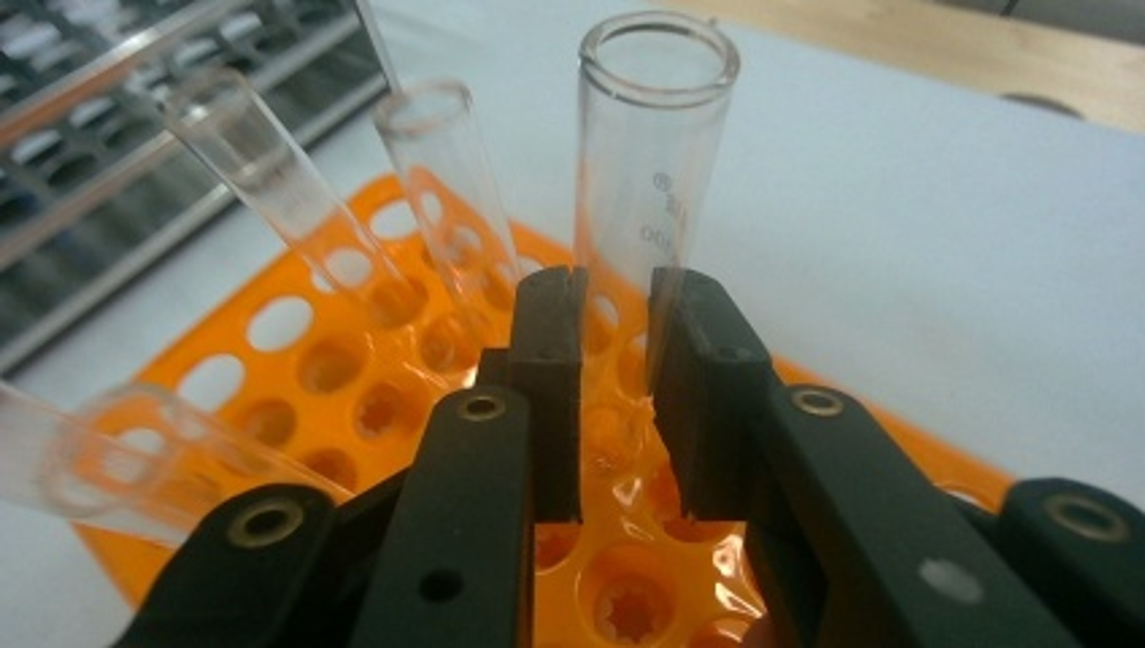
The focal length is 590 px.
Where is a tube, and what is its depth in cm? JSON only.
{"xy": [217, 114], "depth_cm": 9.6}
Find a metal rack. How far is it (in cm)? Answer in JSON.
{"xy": [109, 193], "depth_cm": 21.2}
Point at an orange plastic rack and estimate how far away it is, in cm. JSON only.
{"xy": [336, 382], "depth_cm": 14.5}
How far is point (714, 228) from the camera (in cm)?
22.3
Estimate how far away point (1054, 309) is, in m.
0.19
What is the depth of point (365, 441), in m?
0.13
